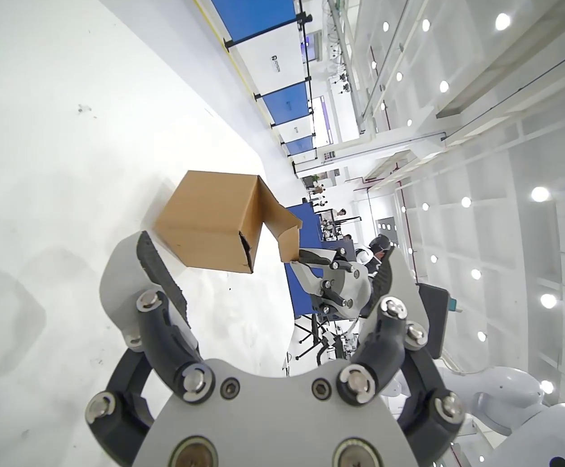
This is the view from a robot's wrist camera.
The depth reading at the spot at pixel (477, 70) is 3.65 metres.
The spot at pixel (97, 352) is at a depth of 0.14 metres.
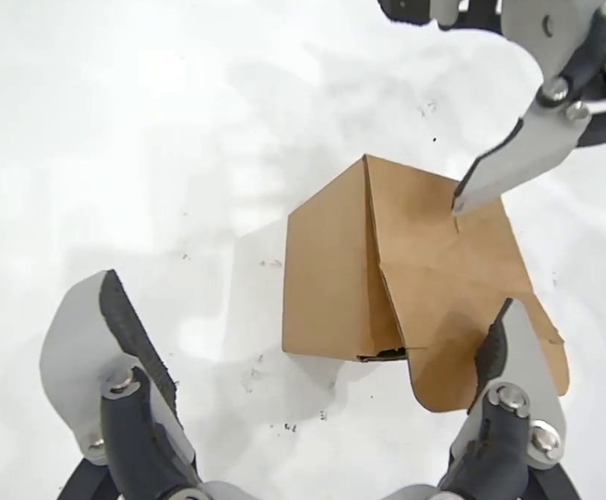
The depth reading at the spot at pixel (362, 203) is 0.14 metres.
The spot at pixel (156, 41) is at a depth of 0.21 metres.
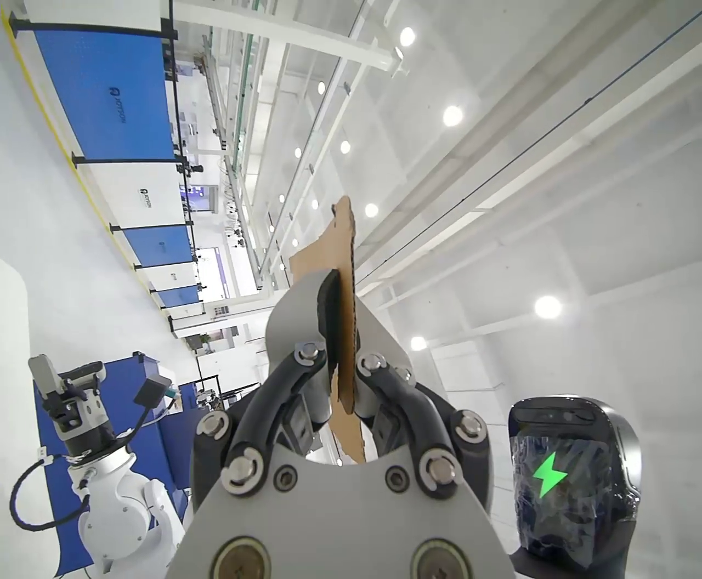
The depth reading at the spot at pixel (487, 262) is 5.45 metres.
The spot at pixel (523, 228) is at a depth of 4.88 metres.
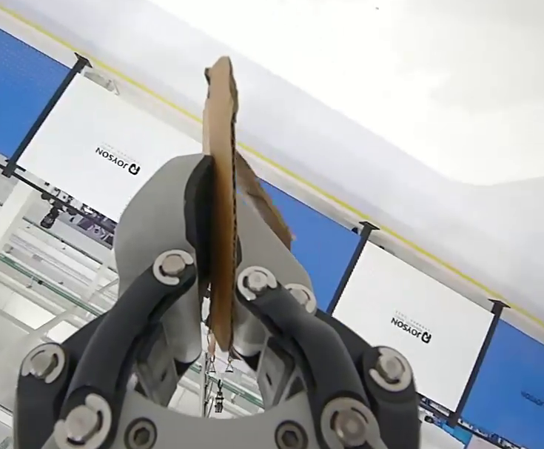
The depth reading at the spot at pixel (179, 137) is 2.64 metres.
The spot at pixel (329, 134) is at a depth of 1.91 metres.
